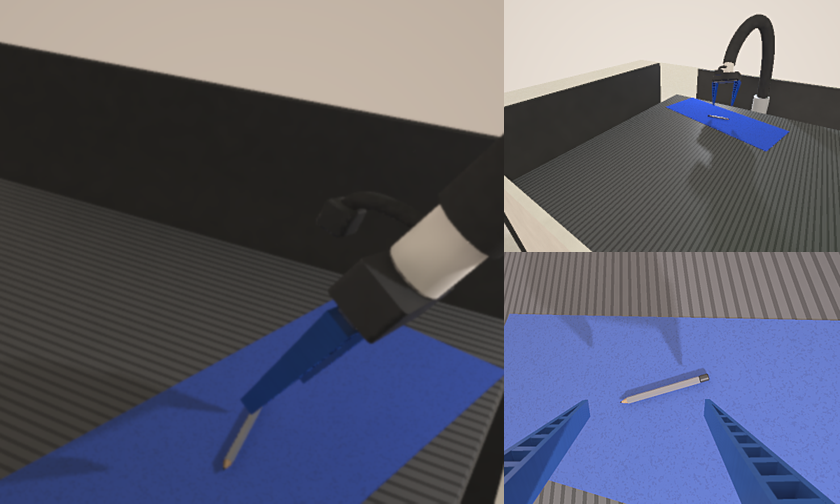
- From the camera's point of view, which is nearer: pixel (580, 354) or the pencil near (666, 388)?
[A] the pencil near (666, 388) [B] pixel (580, 354)
- [A]
- What distance separates pixel (525, 369) from the camera?
[A] 26 centimeters [B] 72 centimeters [C] 43 centimeters
- [A]
- Work out how far the pencil near (666, 388) is from pixel (535, 258).
[A] 15 centimeters [B] 59 centimeters [C] 38 centimeters [D] 24 centimeters
- [C]
- As seen in the photo, which lies farther from the camera: pixel (535, 258) or pixel (832, 393)?
[A] pixel (535, 258) [B] pixel (832, 393)
- [A]
